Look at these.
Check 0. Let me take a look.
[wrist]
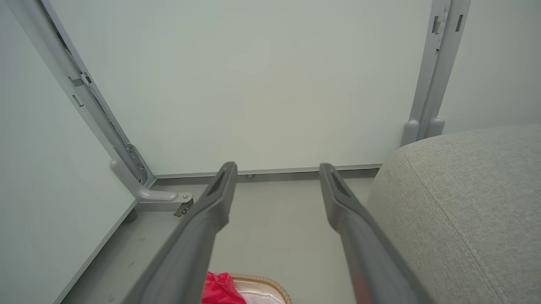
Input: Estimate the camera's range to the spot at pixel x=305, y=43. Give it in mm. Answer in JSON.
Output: {"estimate_mm": 509}
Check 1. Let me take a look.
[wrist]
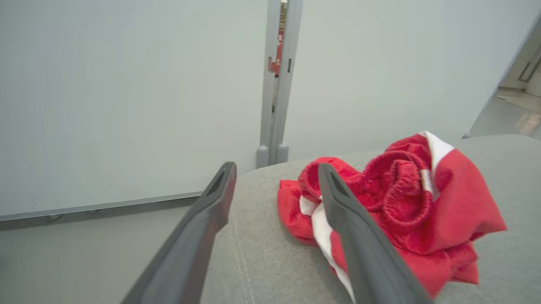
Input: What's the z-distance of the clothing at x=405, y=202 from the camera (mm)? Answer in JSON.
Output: {"estimate_mm": 157}
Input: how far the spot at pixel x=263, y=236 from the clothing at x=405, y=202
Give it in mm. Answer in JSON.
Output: {"estimate_mm": 170}
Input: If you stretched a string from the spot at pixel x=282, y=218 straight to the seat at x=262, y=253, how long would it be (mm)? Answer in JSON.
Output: {"estimate_mm": 47}
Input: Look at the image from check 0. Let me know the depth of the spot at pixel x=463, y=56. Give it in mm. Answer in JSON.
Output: {"estimate_mm": 482}
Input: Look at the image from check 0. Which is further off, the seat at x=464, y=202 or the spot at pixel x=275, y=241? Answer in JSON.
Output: {"estimate": "spot at pixel x=275, y=241"}
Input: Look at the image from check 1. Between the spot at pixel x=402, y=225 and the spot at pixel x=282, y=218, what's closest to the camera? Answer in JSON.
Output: {"estimate": "spot at pixel x=402, y=225"}
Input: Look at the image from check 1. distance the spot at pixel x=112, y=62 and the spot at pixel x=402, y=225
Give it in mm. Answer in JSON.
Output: {"estimate_mm": 573}
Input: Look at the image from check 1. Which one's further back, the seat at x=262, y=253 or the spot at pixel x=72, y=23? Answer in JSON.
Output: {"estimate": "spot at pixel x=72, y=23"}
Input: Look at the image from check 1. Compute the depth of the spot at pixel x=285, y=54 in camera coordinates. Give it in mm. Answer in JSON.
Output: {"estimate_mm": 536}
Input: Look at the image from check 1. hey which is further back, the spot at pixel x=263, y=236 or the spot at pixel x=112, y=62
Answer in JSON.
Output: {"estimate": "spot at pixel x=112, y=62"}
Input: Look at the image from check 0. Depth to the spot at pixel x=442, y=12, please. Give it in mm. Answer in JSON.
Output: {"estimate_mm": 444}
